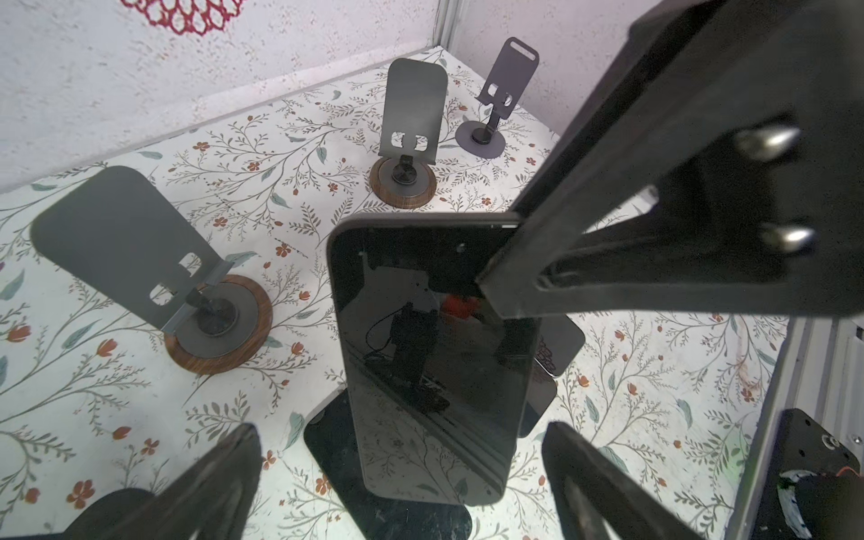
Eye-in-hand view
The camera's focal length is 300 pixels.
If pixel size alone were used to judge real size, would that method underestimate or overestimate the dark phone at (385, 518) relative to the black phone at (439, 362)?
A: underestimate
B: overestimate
A
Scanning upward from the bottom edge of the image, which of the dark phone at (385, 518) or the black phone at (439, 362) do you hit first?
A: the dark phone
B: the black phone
A
